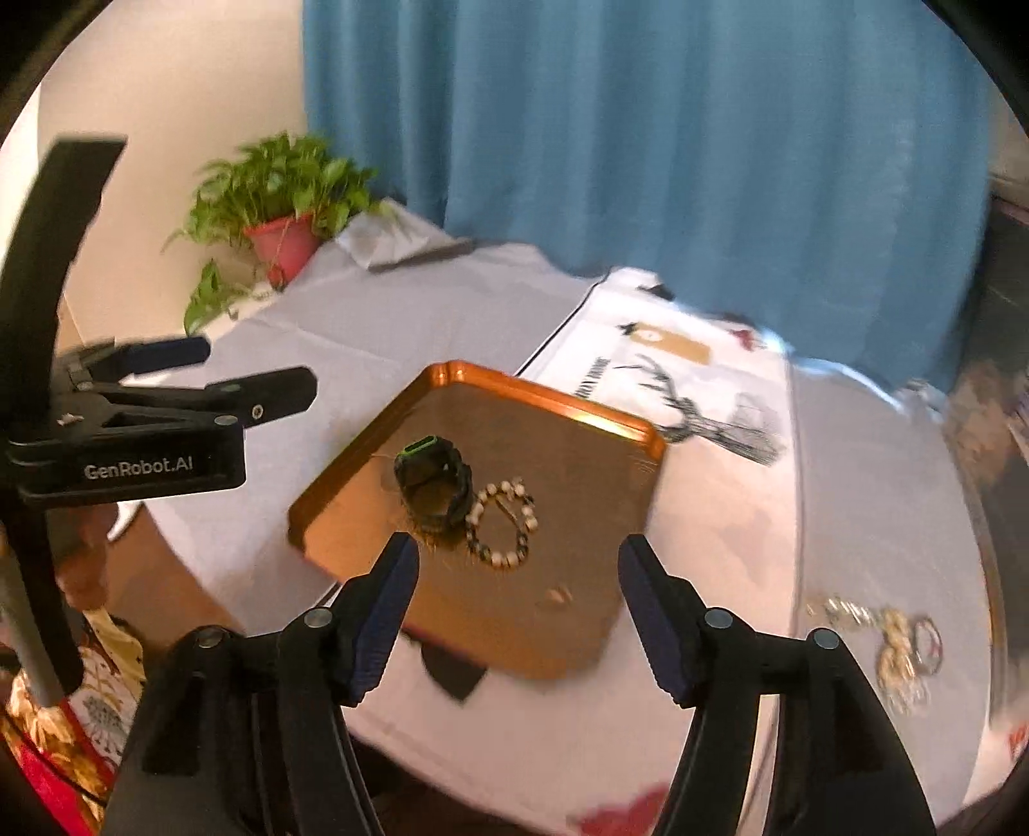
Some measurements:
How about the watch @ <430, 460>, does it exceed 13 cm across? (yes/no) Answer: no
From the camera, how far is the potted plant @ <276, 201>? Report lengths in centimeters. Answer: about 50.6 cm
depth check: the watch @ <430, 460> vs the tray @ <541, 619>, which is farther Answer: the watch
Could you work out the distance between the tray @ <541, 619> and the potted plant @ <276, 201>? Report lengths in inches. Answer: about 28.8 in
